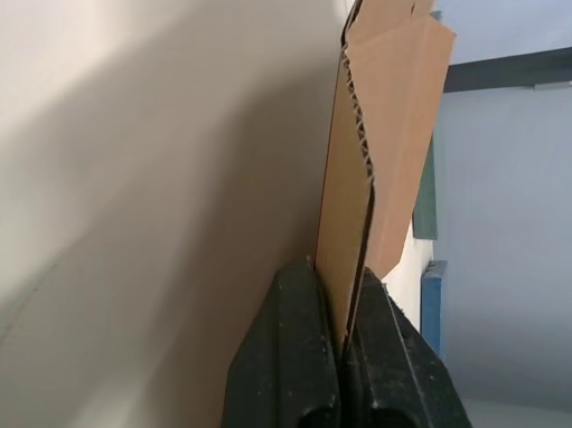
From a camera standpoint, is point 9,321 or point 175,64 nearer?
point 9,321

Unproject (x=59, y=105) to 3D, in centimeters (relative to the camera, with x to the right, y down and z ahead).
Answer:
(-3.9, -1.9, 7.7)

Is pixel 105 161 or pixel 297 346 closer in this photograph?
pixel 297 346

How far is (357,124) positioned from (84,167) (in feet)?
0.161

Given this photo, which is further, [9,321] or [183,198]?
[183,198]

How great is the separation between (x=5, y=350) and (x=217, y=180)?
60 mm

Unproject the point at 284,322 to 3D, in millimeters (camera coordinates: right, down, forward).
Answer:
(0, 17, 67)

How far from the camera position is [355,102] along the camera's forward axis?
72 mm

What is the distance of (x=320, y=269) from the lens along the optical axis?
81mm

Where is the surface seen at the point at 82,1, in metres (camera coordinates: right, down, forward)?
(-0.037, -0.039, 0.081)

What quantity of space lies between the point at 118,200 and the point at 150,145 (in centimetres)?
1.5

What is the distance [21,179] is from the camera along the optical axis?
7.0cm

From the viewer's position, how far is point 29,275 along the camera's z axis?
0.234ft

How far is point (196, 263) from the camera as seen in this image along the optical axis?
0.103 metres

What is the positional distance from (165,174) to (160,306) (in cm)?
2.8

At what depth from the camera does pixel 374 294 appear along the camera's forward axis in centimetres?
7.4

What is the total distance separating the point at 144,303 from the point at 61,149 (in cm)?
3.4

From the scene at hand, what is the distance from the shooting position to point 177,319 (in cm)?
9.7

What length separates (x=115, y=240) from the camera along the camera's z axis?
84 millimetres

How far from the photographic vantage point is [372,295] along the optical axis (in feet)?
0.241

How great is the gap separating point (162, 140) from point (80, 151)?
21mm
